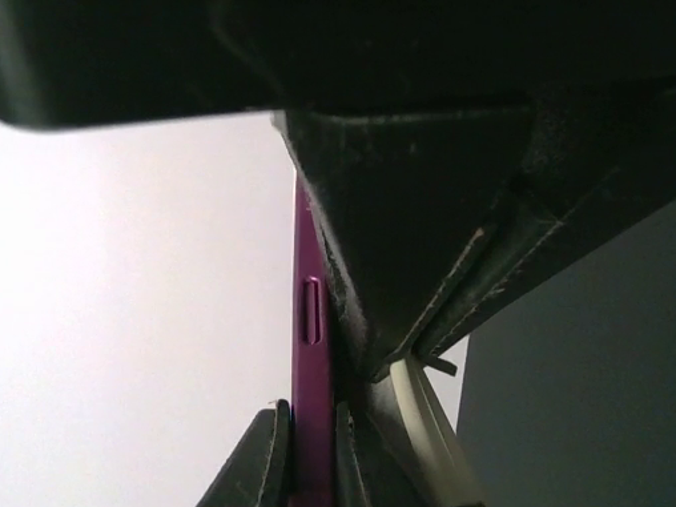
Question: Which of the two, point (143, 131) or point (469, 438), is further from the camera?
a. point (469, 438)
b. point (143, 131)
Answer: a

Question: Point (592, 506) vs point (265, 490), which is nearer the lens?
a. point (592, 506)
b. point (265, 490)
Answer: b

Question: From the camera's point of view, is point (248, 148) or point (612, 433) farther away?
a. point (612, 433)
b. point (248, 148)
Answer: b

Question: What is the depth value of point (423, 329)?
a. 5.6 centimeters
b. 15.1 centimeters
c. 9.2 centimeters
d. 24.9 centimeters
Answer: c

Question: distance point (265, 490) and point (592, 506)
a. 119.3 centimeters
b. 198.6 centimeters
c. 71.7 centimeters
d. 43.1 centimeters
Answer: d

